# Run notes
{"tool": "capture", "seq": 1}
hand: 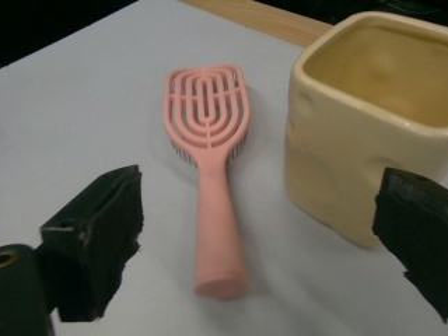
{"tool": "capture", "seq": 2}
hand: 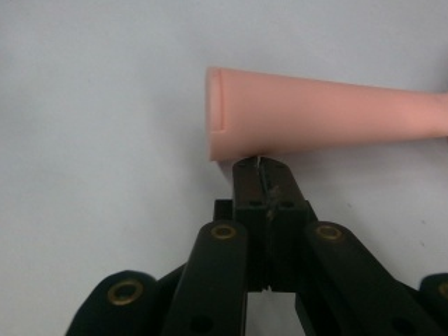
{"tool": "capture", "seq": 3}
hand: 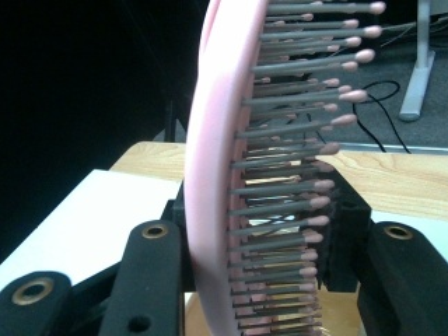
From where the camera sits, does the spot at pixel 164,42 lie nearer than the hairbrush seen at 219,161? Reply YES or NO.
NO.
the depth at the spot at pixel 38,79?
Roughly 104.5 cm from the viewpoint.
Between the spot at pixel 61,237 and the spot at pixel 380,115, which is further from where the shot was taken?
The spot at pixel 380,115 is further.
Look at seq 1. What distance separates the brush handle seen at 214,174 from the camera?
About 22.2 cm.
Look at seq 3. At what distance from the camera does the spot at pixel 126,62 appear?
Approximately 130.6 cm.
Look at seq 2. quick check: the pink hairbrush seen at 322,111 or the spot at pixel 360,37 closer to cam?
the pink hairbrush seen at 322,111
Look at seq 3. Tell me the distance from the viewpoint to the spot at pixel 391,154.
Its depth is about 32.9 cm.
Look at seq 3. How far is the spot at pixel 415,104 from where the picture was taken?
The depth is 116.8 cm.
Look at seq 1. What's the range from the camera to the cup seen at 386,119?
The depth is 12.2 cm.
